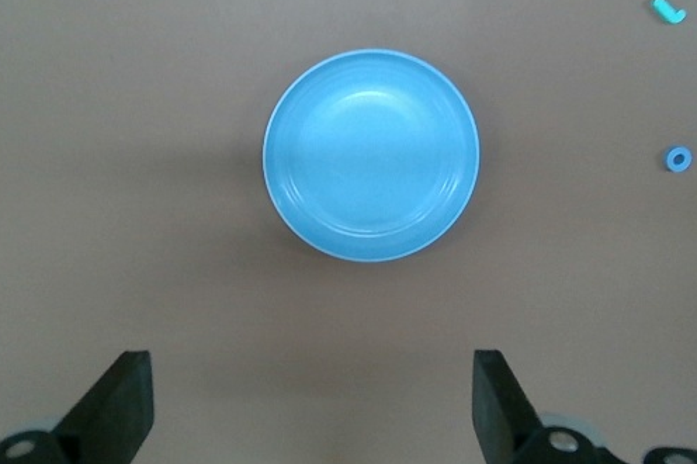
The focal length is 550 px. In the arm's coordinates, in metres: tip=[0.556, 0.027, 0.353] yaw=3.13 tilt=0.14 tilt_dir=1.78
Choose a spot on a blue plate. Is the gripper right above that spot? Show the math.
Blue plate: pixel (370, 144)
Going straight down, the gripper lands at: (325, 137)
Offset right in the image ≈ 0.042 m
Offset up in the image ≈ -0.009 m
Image right, in the arm's axes = (cos(yaw), sin(yaw)) = (cos(3.13), sin(3.13)) = (-1.000, 0.012)
Image up, in the arm's axes = (-sin(yaw), cos(yaw)) = (-0.012, -1.000)
Move = offset right * image right + offset up * image up = 0.042 * (-1.000, 0.012) + (-0.009) * (-0.012, -1.000) = (-0.042, 0.010) m
Target = tip + move = (0.556, 0.027) + (-0.042, 0.010) = (0.514, 0.037) m
Distance to move = sqrt((-0.042)^2 + 0.010^2) = 0.043 m
Lined up (within 0.02 m)? 0.043 >= 0.02, so no
